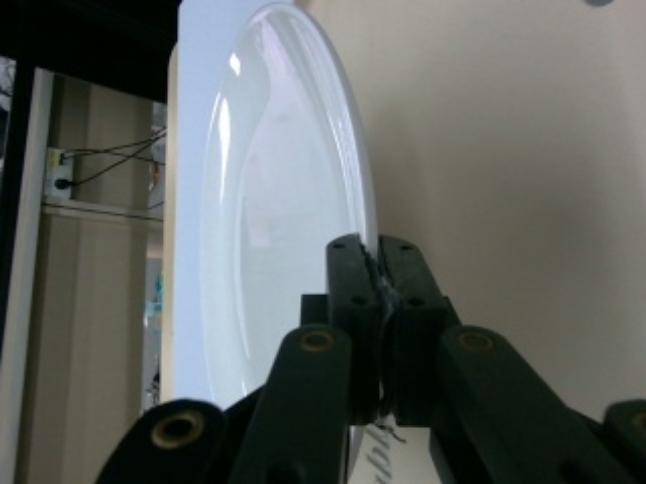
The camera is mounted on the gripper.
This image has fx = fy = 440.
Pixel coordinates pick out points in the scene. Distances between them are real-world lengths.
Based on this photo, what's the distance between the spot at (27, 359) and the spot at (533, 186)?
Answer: ~60.1 in
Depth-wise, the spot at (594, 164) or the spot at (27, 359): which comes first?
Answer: the spot at (594, 164)
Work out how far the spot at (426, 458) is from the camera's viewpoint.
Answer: ~7.5 in
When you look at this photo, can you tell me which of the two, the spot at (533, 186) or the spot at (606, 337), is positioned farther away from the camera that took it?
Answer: the spot at (533, 186)
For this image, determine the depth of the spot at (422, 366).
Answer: ~3.1 in
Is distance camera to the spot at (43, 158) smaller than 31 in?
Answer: no
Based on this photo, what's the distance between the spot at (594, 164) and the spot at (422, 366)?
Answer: ~4.6 in
